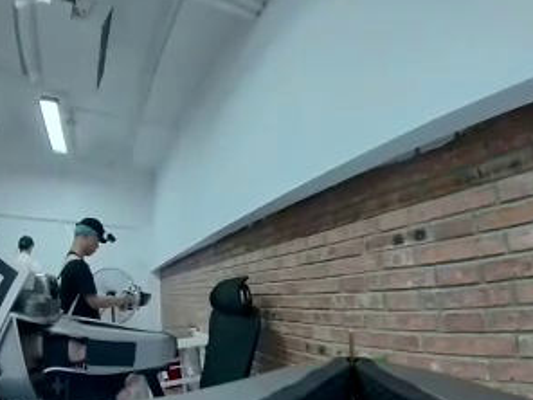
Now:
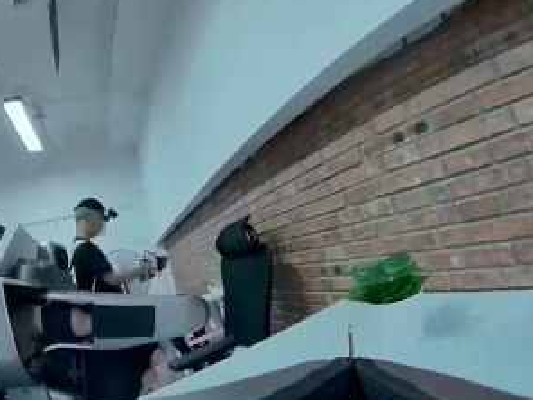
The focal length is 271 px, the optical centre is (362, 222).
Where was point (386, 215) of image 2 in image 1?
[376, 309]
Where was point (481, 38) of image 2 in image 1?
[488, 161]
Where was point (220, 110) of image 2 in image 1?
[240, 170]
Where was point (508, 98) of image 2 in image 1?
[505, 222]
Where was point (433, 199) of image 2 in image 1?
[421, 304]
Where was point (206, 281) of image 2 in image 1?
[192, 324]
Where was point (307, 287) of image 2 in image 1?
[289, 358]
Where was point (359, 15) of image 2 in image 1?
[378, 123]
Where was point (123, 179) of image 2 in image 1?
[135, 200]
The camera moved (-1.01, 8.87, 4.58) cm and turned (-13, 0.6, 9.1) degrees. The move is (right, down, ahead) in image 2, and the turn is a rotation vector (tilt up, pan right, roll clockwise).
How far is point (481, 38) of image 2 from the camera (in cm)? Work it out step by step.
Same point in image 1: (488, 161)
Lens distortion: too large to triangulate
Depth ≈ 51.9 cm
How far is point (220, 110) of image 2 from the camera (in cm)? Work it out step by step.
Same point in image 1: (240, 170)
Lens distortion: too large to triangulate
Depth ≈ 114.2 cm
